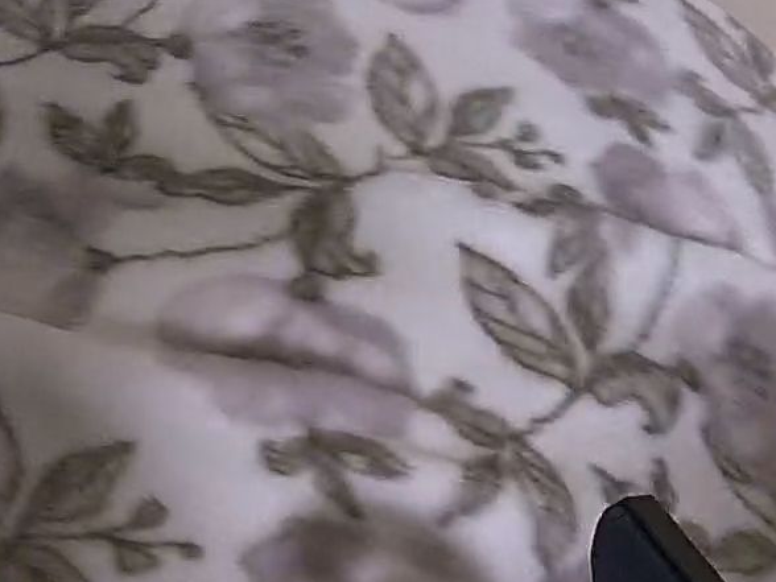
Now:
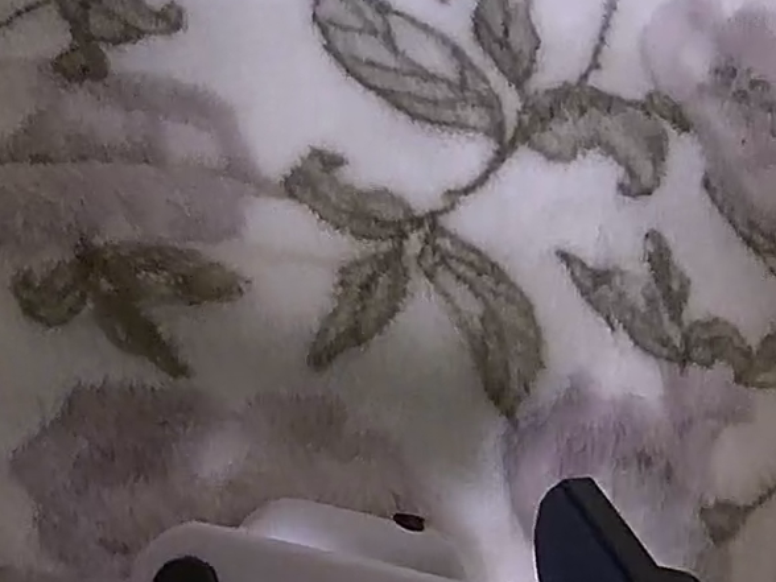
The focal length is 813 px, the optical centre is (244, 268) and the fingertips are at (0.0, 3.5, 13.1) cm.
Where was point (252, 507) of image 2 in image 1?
out of view
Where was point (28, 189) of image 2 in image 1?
[274, 383]
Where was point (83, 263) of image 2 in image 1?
[310, 440]
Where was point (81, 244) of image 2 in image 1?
[309, 428]
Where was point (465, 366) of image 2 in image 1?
[528, 534]
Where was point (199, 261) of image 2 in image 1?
[382, 451]
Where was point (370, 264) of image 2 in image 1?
[480, 463]
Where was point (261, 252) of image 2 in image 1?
[417, 448]
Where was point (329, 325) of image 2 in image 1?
[451, 500]
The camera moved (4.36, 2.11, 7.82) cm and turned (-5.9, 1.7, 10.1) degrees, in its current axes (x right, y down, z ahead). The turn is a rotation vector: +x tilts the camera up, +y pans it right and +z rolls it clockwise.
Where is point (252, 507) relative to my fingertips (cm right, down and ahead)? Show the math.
Match in image 1: out of view, so can't triangulate
Depth: about 13.0 cm
Right of the camera = (x - centre x) * depth / focal length = (252 - 244) * 13.0 / 813 = 0.1 cm
Down from the camera = (y - centre y) * depth / focal length = (507 - 268) * 13.0 / 813 = 3.8 cm
Offset = (right, down, depth) - fingertips = (0.1, 3.8, 13.0) - (0.0, 3.5, 13.1) = (0.1, 0.3, -0.1) cm
Between the fingers? yes
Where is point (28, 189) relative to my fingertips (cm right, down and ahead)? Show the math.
Match in image 1: (274, 383)
Lens distortion: small
With the camera's turn undone = (274, 383) rotated by (5.9, -1.7, -10.1) degrees = (262, 294)
Parallax in x = 262 - 28 = 234 px
Pixels from centre = 262 - 244 = 18 px
Depth = (focal length * move right - pixels from centre * move ahead) / parallax = (813 * 4.36 - 18 * 7.82) / 234 = (3544.68 - 140.76) / 234 = 3403.92 / 234 = 14.5 cm
Right of the camera: about -4.0 cm
Down from the camera: about -1.5 cm
Offset = (right, down, depth) - fingertips = (-4.0, -1.5, 14.5) - (0.0, 3.5, 13.1) = (-4.0, -5.0, 1.4) cm
Between the fingers? no
